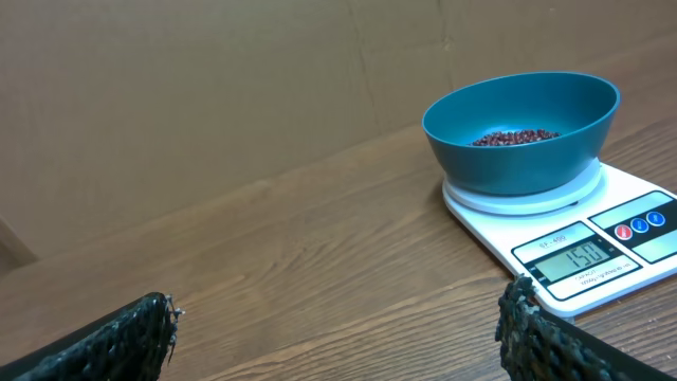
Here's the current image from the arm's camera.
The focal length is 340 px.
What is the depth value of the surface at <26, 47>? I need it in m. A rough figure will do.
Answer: 0.47 m
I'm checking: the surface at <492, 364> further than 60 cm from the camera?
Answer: nope
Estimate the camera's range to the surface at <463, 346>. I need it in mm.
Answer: 249 mm
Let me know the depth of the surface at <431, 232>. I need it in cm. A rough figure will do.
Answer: 36 cm
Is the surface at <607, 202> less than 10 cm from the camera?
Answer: nope
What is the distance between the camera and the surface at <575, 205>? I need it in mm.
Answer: 300 mm
